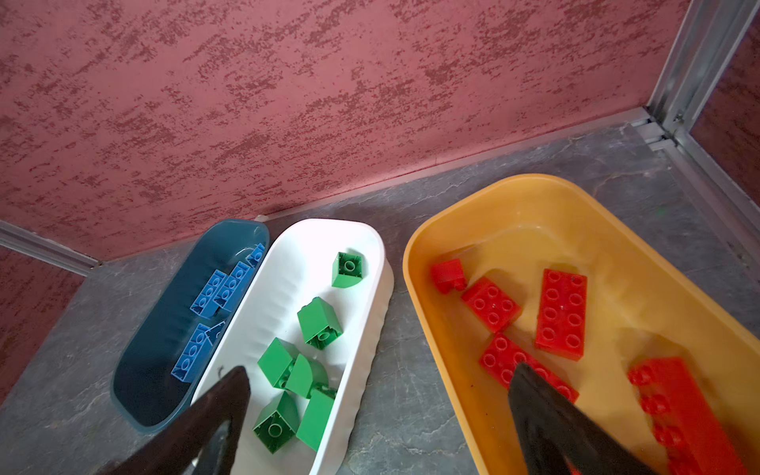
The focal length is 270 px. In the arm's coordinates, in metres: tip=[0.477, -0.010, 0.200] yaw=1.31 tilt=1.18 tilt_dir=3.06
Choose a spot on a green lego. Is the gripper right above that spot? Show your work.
Green lego: pixel (320, 329)
Going straight down, the gripper lands at: (459, 426)
Error right in the image: about -0.123 m
Error up in the image: about 0.083 m
Image right, in the arm's axes = (cos(yaw), sin(yaw)) = (cos(1.31), sin(1.31)) = (0.258, 0.966)
Image up, in the arm's axes = (-sin(yaw), cos(yaw)) = (-0.966, 0.258)
Move = error right * image right + error up * image up = -0.123 * (0.258, 0.966) + 0.083 * (-0.966, 0.258) = (-0.112, -0.097) m
Goal = tip + move = (0.477, -0.010) + (-0.112, -0.097) = (0.365, -0.107) m
Length of the move = sqrt((-0.112)^2 + (-0.097)^2) = 0.148 m
Lined up (within 0.02 m)? 0.148 >= 0.02, so no
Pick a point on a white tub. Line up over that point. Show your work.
White tub: pixel (294, 276)
Going straight down, the gripper lands at: (459, 426)
Error right in the image: about -0.183 m
Error up in the image: about 0.163 m
Image right, in the arm's axes = (cos(yaw), sin(yaw)) = (cos(1.31), sin(1.31)) = (0.258, 0.966)
Image up, in the arm's axes = (-sin(yaw), cos(yaw)) = (-0.966, 0.258)
Move = error right * image right + error up * image up = -0.183 * (0.258, 0.966) + 0.163 * (-0.966, 0.258) = (-0.205, -0.135) m
Goal = tip + move = (0.477, -0.010) + (-0.205, -0.135) = (0.272, -0.145) m
Length of the move = sqrt((-0.205)^2 + (-0.135)^2) = 0.245 m
Lined up before the move (within 0.02 m)? 0.245 >= 0.02, so no
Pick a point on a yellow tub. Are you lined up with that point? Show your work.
Yellow tub: pixel (531, 223)
Going straight down, the gripper lands at: (459, 426)
Error right in the image: about 0.110 m
Error up in the image: about 0.159 m
Image right, in the arm's axes = (cos(yaw), sin(yaw)) = (cos(1.31), sin(1.31)) = (0.258, 0.966)
Image up, in the arm's axes = (-sin(yaw), cos(yaw)) = (-0.966, 0.258)
Move = error right * image right + error up * image up = 0.110 * (0.258, 0.966) + 0.159 * (-0.966, 0.258) = (-0.125, 0.147) m
Goal = tip + move = (0.477, -0.010) + (-0.125, 0.147) = (0.352, 0.137) m
Length of the move = sqrt((-0.125)^2 + 0.147^2) = 0.193 m
Lined up (within 0.02 m)? 0.193 >= 0.02, so no
